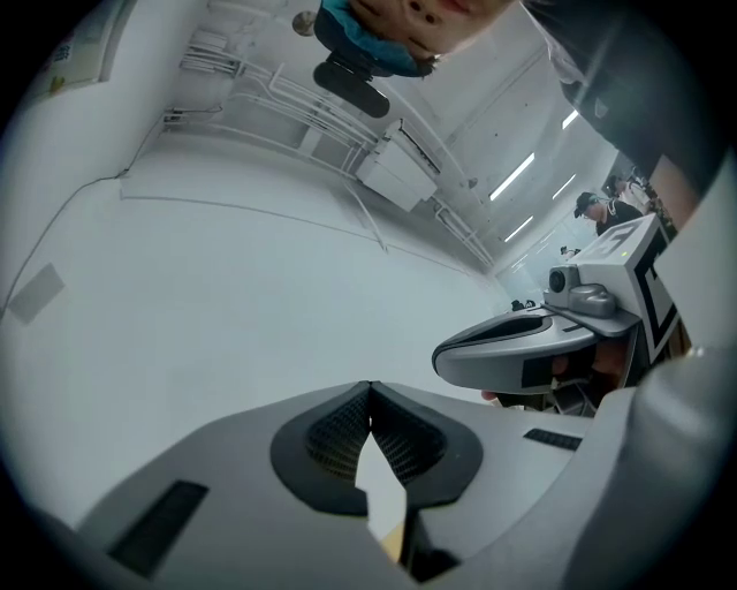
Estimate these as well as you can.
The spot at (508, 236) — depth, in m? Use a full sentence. Relative to the camera, the spot at (508, 236) sits at a depth of 4.615 meters.
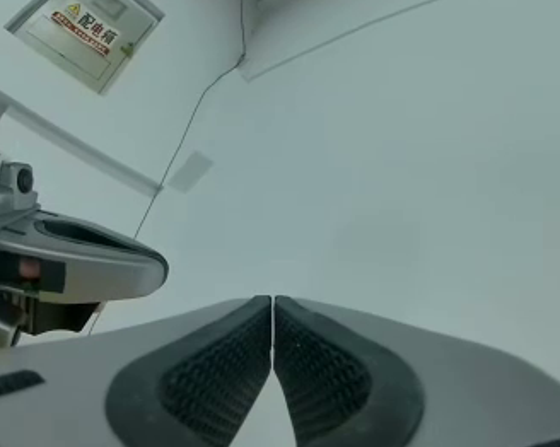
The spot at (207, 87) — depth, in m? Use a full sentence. Relative to the camera, the spot at (207, 87) sits at a depth of 1.139 meters.
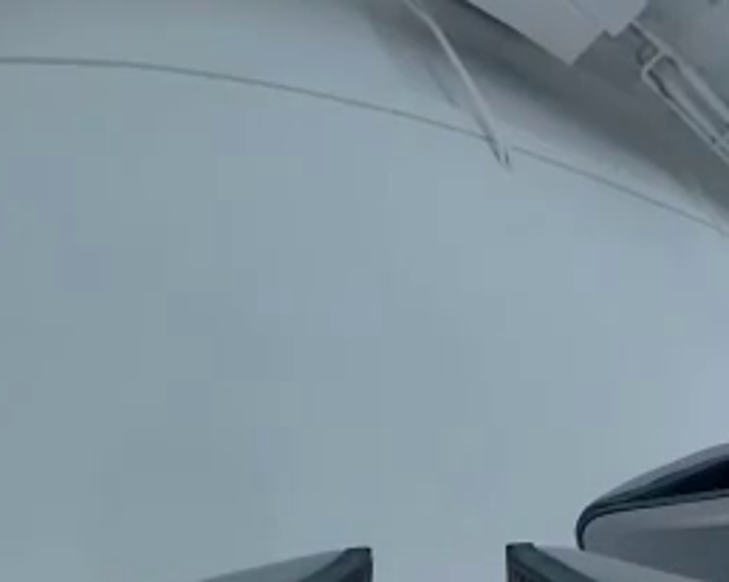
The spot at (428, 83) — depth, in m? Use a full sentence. Relative to the camera, the spot at (428, 83) sits at a depth of 1.364 meters.
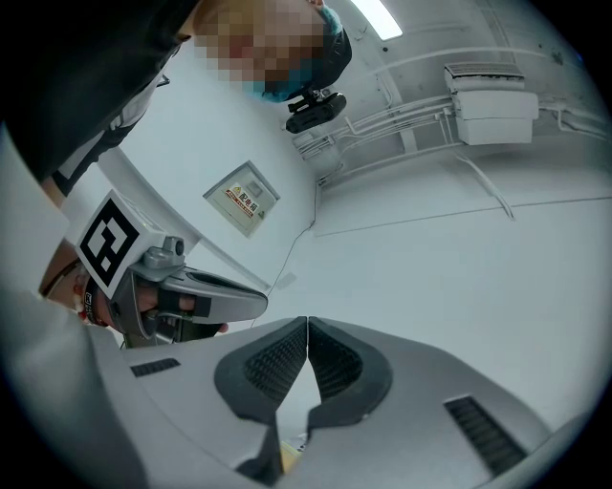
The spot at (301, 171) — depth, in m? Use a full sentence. Relative to the camera, the spot at (301, 171) sits at a depth of 1.733 meters.
